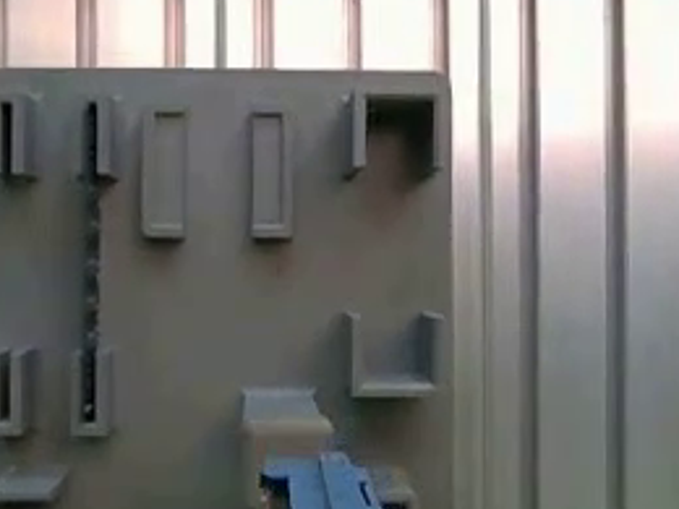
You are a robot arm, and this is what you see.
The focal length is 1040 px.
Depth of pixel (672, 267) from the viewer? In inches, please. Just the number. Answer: 18.7
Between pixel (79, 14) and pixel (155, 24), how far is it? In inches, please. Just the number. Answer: 1.4
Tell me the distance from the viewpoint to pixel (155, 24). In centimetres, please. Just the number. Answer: 45.8
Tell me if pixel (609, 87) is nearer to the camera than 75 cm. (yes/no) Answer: Yes.
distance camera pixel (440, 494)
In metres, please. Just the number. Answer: 0.460
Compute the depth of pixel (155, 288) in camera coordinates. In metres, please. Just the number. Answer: 0.448
